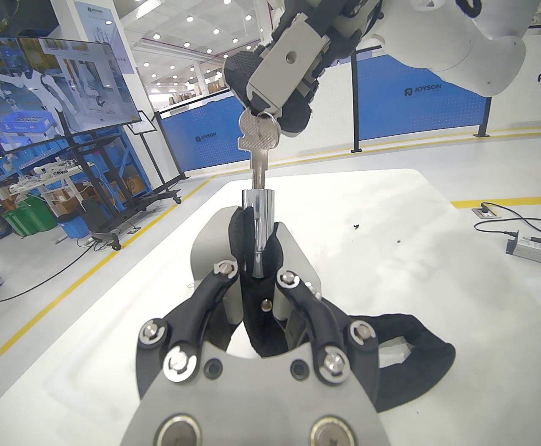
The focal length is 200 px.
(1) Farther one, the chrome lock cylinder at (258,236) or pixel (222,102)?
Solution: Pixel (222,102) is the more distant one.
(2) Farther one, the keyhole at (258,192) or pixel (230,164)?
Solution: Pixel (230,164) is the more distant one.
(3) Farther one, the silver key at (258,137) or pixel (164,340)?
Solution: The silver key at (258,137) is the more distant one.
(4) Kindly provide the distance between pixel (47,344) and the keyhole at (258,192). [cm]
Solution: Close to 166.0 centimeters.
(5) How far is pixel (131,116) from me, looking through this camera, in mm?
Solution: Looks like 2156 millimeters.
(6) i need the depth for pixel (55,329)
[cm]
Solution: Pixel (55,329) sits about 104.5 centimeters away.
